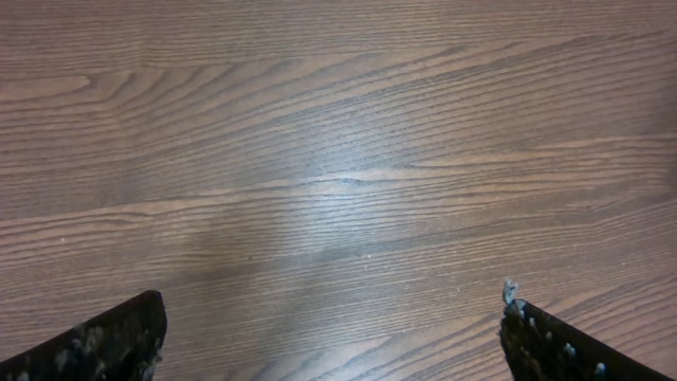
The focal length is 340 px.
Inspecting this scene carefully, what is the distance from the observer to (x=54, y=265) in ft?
0.965

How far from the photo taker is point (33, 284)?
11.44 inches

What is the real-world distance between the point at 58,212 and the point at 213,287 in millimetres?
149

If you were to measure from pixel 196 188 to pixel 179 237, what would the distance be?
4.6cm

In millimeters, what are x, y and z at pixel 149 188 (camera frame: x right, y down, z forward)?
(-173, -2, 311)

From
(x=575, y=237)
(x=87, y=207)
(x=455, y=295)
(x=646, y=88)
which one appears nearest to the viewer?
(x=87, y=207)

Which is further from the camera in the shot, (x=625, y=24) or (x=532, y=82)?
(x=625, y=24)

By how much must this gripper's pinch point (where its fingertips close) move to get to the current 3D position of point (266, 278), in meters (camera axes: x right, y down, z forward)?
(-0.067, 0.048, 0.223)

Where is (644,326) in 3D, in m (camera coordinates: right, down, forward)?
(0.333, 0.148, 0.371)

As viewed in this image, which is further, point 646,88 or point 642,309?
point 646,88

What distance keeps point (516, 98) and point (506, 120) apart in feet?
0.092

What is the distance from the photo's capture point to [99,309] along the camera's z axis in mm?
296

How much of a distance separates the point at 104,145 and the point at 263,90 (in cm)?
15.3

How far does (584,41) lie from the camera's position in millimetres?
393

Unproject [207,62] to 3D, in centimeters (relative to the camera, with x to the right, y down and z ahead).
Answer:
(-12.7, -12.3, 32.9)

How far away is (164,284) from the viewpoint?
306 mm

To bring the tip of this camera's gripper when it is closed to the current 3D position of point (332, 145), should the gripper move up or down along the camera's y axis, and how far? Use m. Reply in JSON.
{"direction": "up", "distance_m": 0.079}

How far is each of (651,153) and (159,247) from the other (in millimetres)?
537

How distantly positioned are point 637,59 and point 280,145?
1.405ft

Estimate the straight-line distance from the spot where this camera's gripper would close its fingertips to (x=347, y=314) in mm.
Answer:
246

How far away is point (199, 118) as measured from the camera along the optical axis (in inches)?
12.72

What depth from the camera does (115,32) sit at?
319mm

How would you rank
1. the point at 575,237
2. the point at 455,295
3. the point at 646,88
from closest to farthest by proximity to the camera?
the point at 455,295 → the point at 575,237 → the point at 646,88

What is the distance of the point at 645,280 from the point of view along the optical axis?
377mm

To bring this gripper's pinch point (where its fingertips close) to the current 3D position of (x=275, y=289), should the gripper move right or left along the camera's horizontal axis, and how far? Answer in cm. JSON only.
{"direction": "left", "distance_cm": 5.9}

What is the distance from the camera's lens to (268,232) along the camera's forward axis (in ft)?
1.059

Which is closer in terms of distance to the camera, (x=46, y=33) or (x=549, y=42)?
(x=46, y=33)
